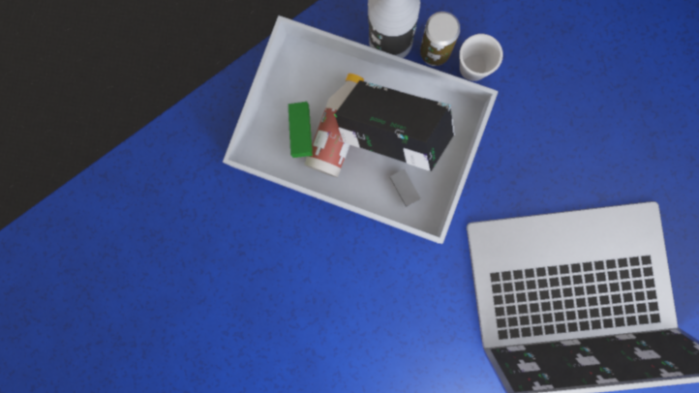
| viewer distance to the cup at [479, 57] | 114.5cm |
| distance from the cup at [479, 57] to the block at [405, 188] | 26.3cm |
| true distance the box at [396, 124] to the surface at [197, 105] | 38.3cm |
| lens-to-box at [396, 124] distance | 99.6cm |
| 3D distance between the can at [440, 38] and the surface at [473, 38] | 8.2cm |
